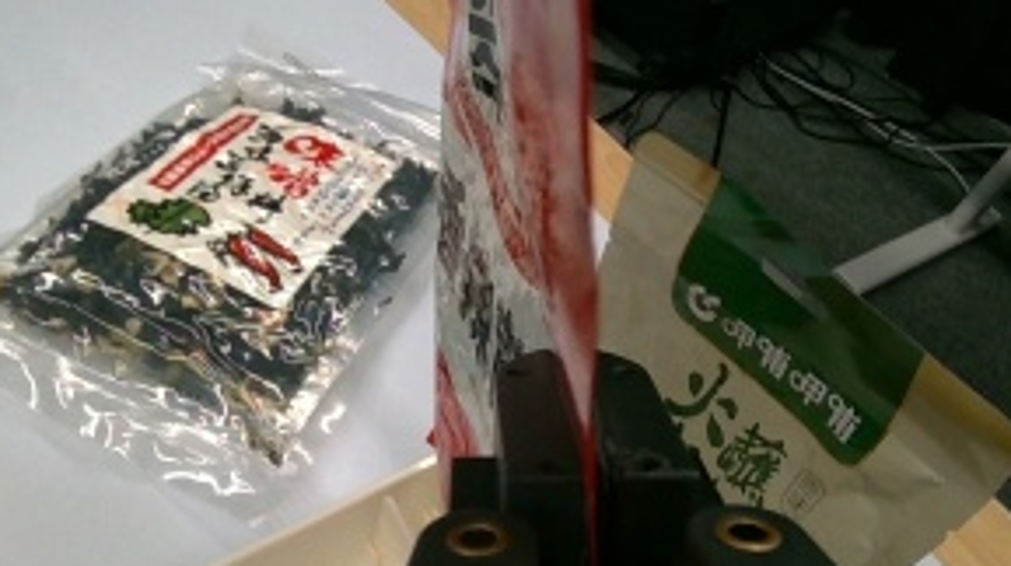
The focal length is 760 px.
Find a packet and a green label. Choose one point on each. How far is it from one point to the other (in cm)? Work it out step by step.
Packet: pixel (841, 438), depth ≈ 19.9 cm
Green label: pixel (764, 298), depth ≈ 20.6 cm
Gap across the image ≈ 4.1 cm
Depth gap = 20.6 − 19.9 = 0.7 cm
Straight-line distance = √(gap across the image² + depth gap²) = √(4.1² + 0.7²) = 4.2 cm
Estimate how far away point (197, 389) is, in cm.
31.4
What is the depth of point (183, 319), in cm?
32.4
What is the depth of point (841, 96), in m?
1.831
